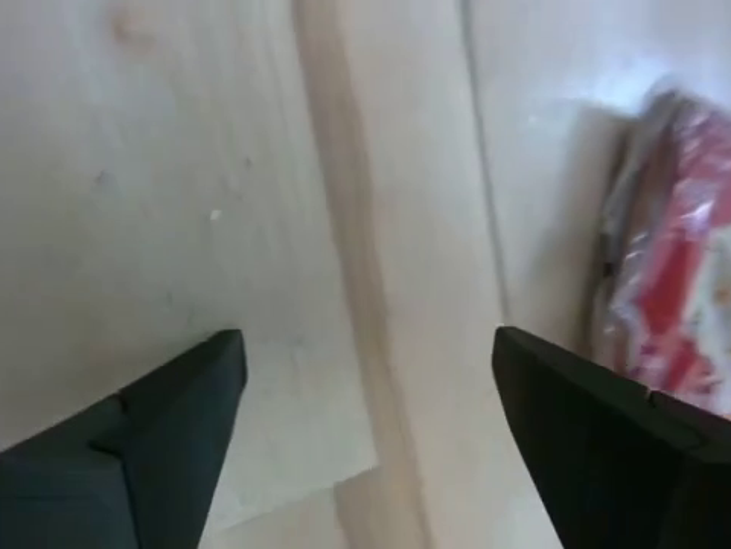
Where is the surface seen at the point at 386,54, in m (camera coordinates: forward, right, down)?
(0.114, 0.005, -0.051)

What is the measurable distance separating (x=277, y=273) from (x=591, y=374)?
6.5 cm

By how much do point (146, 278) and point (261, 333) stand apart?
2.8cm

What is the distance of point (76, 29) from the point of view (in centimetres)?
8.6

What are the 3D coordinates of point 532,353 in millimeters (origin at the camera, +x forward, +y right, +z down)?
(94, 31, 14)

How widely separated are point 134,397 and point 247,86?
66 mm

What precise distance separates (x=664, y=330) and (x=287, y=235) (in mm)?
107

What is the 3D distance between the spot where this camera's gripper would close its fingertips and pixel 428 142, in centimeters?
5.3

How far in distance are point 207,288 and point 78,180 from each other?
0.108 feet

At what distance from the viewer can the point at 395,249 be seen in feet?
0.405

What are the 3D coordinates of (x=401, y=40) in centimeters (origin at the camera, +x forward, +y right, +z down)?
(11.5, 0.8, -5.4)

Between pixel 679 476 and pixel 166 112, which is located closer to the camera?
pixel 679 476

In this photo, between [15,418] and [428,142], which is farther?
[428,142]

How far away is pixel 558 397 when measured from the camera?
8.4 cm

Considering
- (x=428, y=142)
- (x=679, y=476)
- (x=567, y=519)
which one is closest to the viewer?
(x=679, y=476)

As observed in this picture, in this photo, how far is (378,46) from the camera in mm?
113

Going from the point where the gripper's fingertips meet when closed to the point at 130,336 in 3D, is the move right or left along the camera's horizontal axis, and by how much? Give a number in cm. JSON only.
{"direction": "left", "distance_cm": 5.1}

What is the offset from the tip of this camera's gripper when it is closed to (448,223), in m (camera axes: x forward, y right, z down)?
(0.019, 0.018, -0.031)

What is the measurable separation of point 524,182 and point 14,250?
0.399 feet

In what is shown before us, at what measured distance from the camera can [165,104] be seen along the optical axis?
95mm

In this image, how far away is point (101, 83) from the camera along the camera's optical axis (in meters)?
0.089

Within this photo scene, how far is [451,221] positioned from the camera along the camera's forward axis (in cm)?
12.9

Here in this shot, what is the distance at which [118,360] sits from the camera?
0.098m

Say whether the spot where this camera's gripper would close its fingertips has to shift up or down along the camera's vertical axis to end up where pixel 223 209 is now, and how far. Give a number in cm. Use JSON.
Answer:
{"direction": "up", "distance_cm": 3.1}

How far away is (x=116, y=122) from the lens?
0.092 metres

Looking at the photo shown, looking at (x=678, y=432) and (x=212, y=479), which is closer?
(x=678, y=432)

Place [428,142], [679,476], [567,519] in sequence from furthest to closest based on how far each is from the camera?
1. [428,142]
2. [567,519]
3. [679,476]
